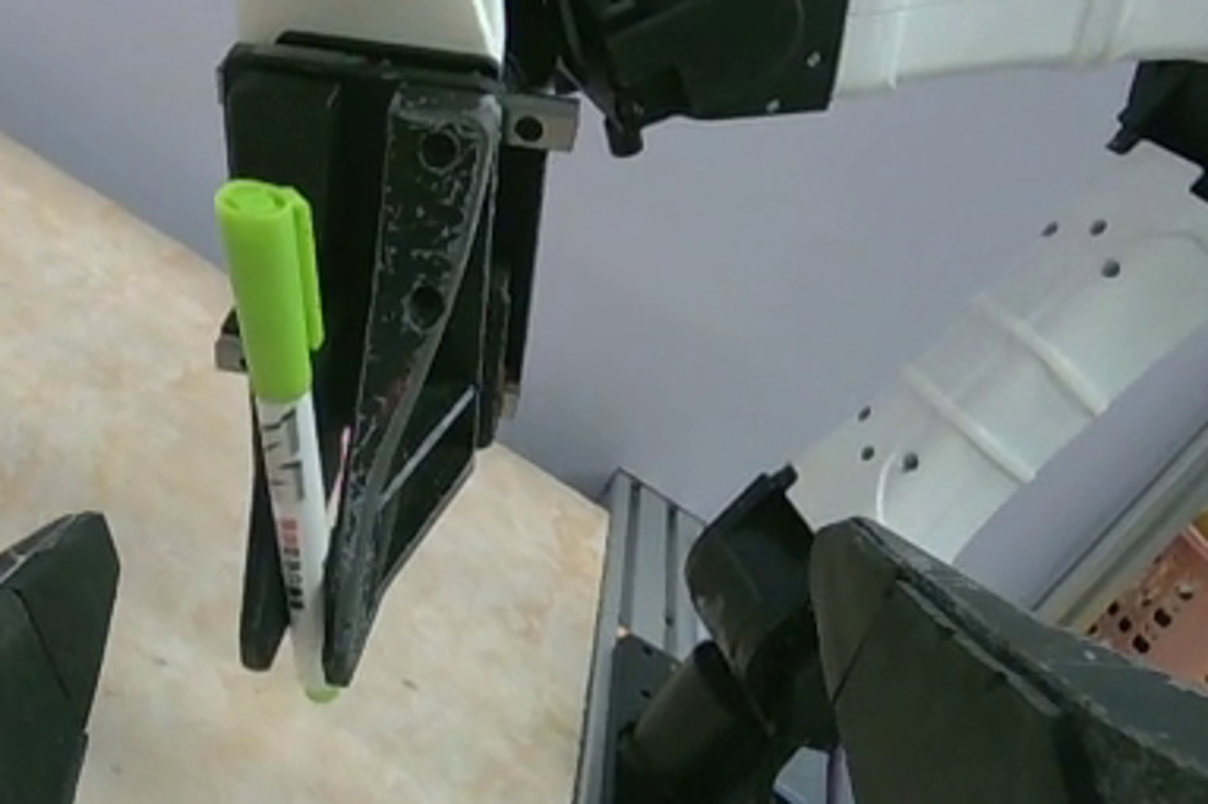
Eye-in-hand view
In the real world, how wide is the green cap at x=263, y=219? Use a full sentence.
In reality, the green cap at x=263, y=219 is 0.6 inches wide.
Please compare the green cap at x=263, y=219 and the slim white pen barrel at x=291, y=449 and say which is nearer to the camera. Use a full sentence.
For the green cap at x=263, y=219 versus the slim white pen barrel at x=291, y=449, closer to the camera is the green cap.
